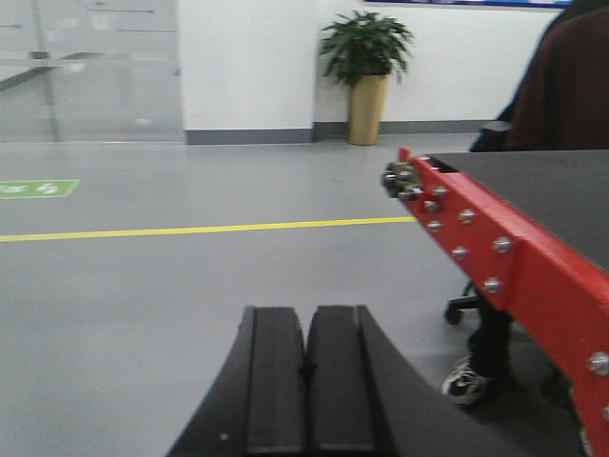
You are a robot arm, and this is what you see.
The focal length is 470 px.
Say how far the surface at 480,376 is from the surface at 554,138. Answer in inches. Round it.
26

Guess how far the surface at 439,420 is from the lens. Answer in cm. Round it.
8

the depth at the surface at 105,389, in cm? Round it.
132

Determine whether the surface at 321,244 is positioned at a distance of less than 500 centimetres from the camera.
Yes

